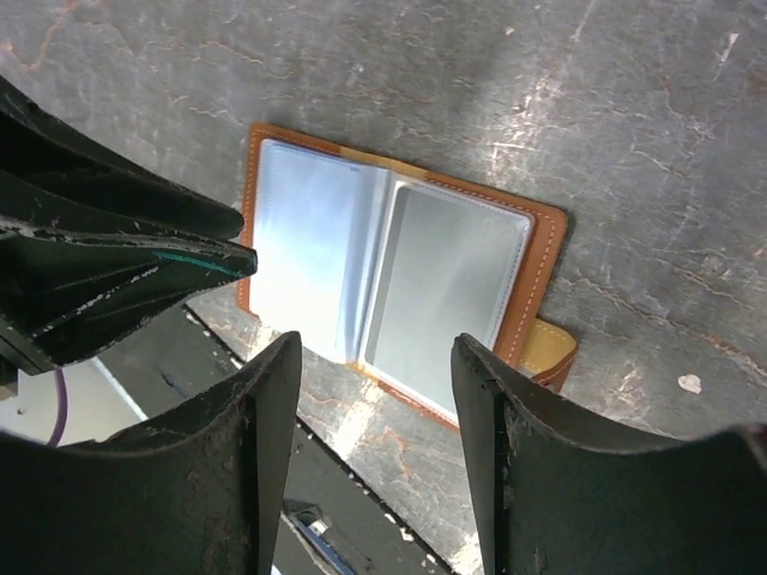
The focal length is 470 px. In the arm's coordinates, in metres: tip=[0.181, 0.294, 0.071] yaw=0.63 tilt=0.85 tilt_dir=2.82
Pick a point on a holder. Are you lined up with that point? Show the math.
Holder: at (396, 270)
Where the gripper would land, going straight down: (446, 307)
Offset right in the picture ≈ -0.024 m
Offset up in the picture ≈ 0.013 m
Picture right, in the arm's axes = (cos(yaw), sin(yaw)) = (cos(0.63), sin(0.63)) = (0.808, 0.589)
Picture up, in the arm's axes = (-sin(yaw), cos(yaw)) = (-0.589, 0.808)
Move = offset right × picture right + offset up × picture up = -0.024 × (0.808, 0.589) + 0.013 × (-0.589, 0.808) = (-0.027, -0.004) m
Goal = tip + move = (0.181, 0.294) + (-0.027, -0.004) = (0.154, 0.290) m
Distance to move = √((-0.027)² + (-0.004)²) = 0.027 m
Lined up (within 0.02 m)? 0.027 ≥ 0.02, so no
